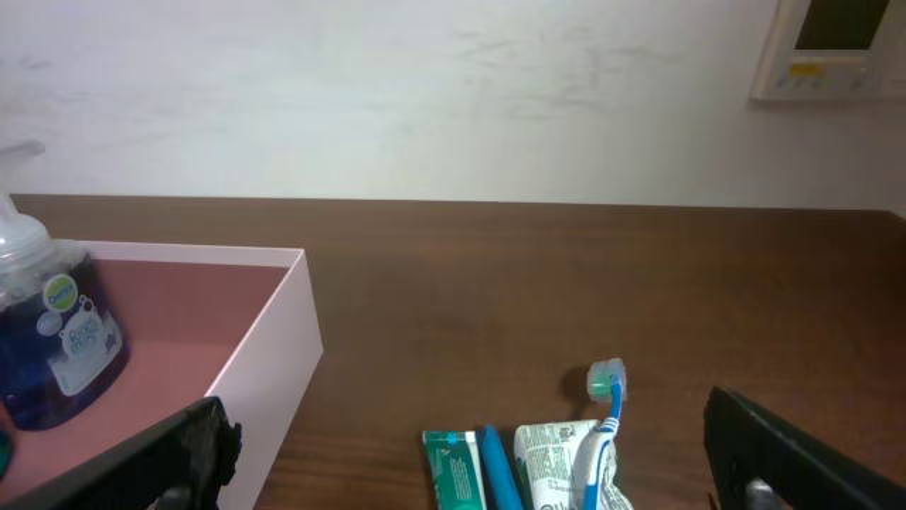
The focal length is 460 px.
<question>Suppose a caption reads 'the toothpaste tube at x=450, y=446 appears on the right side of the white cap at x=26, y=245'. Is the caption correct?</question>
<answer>Yes</answer>
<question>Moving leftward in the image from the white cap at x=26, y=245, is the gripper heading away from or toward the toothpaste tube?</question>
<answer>Away from</answer>
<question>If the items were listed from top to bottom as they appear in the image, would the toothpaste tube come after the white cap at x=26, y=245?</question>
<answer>Yes</answer>
